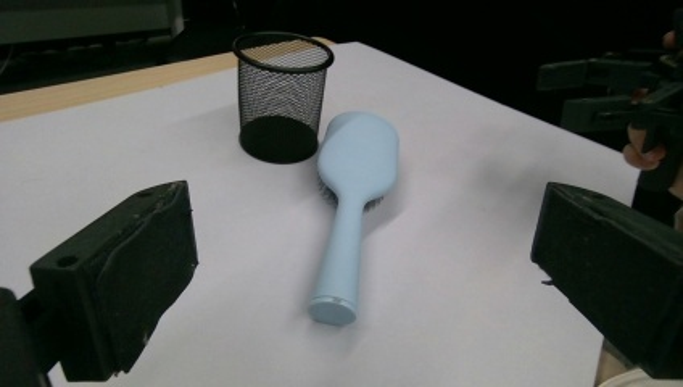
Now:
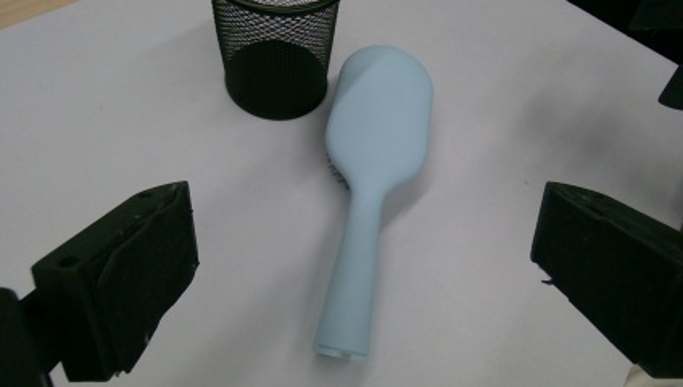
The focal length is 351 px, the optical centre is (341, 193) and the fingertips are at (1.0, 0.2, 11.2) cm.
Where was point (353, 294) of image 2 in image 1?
[342, 260]
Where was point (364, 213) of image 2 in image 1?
[349, 210]
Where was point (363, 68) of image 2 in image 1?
[345, 121]
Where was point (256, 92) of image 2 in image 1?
[264, 139]
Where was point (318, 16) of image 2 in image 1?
[312, 77]
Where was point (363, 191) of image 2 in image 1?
[347, 198]
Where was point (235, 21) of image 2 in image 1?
[251, 79]
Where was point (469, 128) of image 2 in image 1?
[433, 175]
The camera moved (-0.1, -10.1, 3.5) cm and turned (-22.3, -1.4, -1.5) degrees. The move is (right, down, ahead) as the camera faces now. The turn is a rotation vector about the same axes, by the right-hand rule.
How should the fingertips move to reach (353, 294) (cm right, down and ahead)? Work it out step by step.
In image 1: (342, 260)
Lens distortion: small
Without the rotation = (342, 260) rotated by (22.3, 1.4, 1.5) degrees = (351, 122)
Parallax in y = 122 - 294 = -172 px
Pixels from centre = 122 - 193 = -71 px
Depth = (focal length * move down - pixels from centre * move ahead) / parallax = (351 * (-10.1) - (-71) * 3.5) / (-172) = (-3545.1 - (-248.5)) / (-172) = -3296.6 / (-172) = 19.2 cm
Right of the camera = (x - centre x) * depth / focal length = (353 - 341) * 19.2 / 351 = 0.7 cm
Down from the camera = (y - centre y) * depth / focal length = (294 - 193) * 19.2 / 351 = 5.5 cm
From the fingertips = (right, down, depth) - fingertips = (0.7, 5.5, 19.2) - (1.0, 0.2, 11.2) = (-0.3, 5.3, 8.0) cm
Is that point where the fingertips would close? no
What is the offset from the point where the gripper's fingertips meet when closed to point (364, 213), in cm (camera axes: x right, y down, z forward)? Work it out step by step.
In image 1: (349, 210)
Lens distortion: small
Without the rotation = (349, 210) rotated by (22.3, 1.4, 1.5) degrees = (360, 69)
Parallax in y = 69 - 213 = -144 px
Pixels from centre = 69 - 193 = -124 px
Depth = (focal length * move down - pixels from centre * move ahead) / parallax = (351 * (-10.1) - (-124) * 3.5) / (-144) = (-3545.1 - (-434)) / (-144) = -3111.1 / (-144) = 21.6 cm
Right of the camera = (x - centre x) * depth / focal length = (364 - 341) * 21.6 / 351 = 1.4 cm
Down from the camera = (y - centre y) * depth / focal length = (213 - 193) * 21.6 / 351 = 1.2 cm
From the fingertips = (right, down, depth) - fingertips = (1.4, 1.2, 21.6) - (1.0, 0.2, 11.2) = (0.4, 1.0, 10.4) cm
Is that point where the fingertips would close? no
